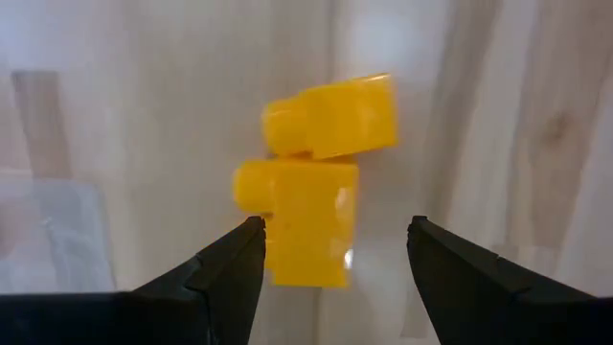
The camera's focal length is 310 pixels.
**Looking at this picture, how long is the small yellow block seen at [332, 123]?**
Approx. 59 mm

**20 mm of clearance, enough for the small yellow block seen at [332, 123]?**
Nope

